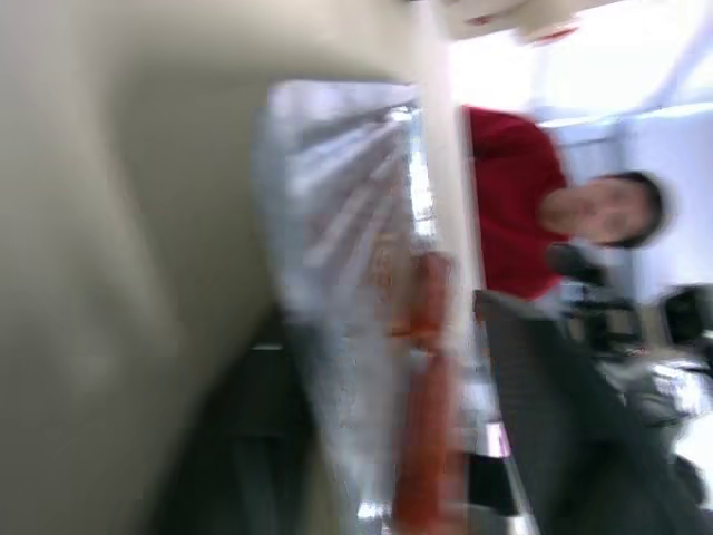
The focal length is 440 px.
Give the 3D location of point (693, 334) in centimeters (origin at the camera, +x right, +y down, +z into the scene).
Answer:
(24.1, 4.7, 31.2)

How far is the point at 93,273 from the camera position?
0.054 m

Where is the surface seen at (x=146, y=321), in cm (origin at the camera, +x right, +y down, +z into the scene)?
(-3.0, 0.7, 6.2)

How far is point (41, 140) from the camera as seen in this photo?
4.8 cm

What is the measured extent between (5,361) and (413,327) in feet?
0.423

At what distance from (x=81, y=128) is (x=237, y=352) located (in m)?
0.037

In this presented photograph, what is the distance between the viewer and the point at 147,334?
62mm

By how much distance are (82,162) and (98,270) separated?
13 mm

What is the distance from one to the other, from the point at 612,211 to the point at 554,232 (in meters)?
0.120

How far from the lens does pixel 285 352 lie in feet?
0.228

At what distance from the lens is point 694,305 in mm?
313

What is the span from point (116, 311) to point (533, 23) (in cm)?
28.1

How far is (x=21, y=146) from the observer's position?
4.6 cm

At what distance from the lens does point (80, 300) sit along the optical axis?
0.052m

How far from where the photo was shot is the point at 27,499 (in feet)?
0.154

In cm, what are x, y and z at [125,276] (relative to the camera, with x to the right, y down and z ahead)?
(-3.1, 0.1, 5.9)

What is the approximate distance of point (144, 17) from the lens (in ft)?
0.202
